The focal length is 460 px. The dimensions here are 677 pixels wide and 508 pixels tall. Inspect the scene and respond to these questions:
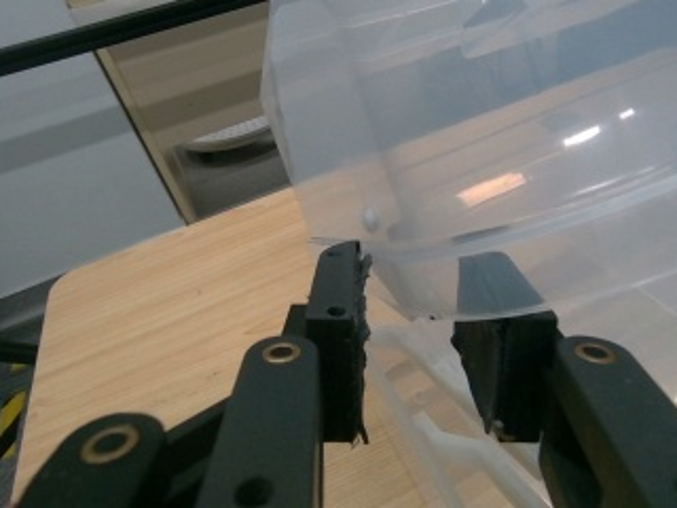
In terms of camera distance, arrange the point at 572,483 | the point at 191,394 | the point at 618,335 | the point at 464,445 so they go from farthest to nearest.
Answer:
1. the point at 191,394
2. the point at 618,335
3. the point at 464,445
4. the point at 572,483

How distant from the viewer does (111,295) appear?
423 mm

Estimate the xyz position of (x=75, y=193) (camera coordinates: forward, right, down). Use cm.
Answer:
(131.5, -73.3, -16.9)

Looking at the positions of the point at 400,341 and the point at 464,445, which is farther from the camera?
the point at 400,341

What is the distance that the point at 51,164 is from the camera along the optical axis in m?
1.255

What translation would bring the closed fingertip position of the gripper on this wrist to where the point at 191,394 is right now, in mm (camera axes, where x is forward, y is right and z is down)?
(207, -116, 89)

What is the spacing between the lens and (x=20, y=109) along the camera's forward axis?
3.828 feet

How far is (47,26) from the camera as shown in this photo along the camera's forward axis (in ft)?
3.535

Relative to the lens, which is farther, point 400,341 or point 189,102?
point 189,102

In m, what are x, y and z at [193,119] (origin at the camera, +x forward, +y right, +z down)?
(1.353, -0.418, -0.390)

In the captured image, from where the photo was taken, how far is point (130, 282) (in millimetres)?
432

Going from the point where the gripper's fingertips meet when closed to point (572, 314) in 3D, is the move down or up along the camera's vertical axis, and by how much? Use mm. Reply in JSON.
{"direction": "down", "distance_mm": 33}

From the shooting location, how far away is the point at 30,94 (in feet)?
3.803

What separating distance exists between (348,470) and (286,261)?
0.198 m

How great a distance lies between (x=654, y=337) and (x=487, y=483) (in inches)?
5.64

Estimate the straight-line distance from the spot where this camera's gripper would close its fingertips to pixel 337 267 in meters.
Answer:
0.022

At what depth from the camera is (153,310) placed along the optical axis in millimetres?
396

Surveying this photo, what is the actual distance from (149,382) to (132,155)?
1.138 metres

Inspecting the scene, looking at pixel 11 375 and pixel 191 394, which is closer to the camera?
pixel 191 394

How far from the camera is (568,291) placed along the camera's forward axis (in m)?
0.079

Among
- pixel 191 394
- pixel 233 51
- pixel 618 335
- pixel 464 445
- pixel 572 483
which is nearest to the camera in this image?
pixel 572 483

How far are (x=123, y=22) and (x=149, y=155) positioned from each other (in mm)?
496

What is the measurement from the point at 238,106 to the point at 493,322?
1.415 metres

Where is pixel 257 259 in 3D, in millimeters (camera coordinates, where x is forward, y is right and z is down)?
(421, -73, 5)

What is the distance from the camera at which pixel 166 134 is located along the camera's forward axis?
134.9cm

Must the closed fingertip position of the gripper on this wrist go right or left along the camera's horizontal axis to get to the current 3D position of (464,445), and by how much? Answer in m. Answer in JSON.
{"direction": "right", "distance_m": 0.053}

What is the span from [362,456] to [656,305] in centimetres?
21.3
